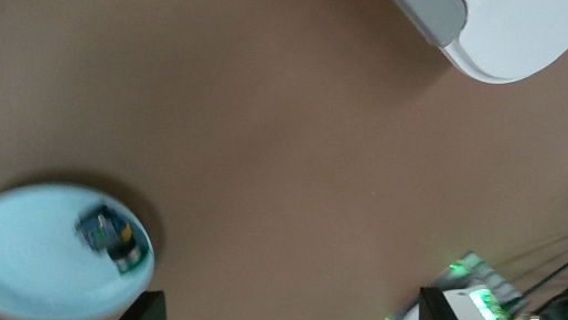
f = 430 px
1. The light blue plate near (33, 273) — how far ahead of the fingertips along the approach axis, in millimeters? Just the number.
296
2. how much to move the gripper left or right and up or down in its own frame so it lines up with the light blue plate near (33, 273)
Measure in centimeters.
31.1 left / 11.8 down
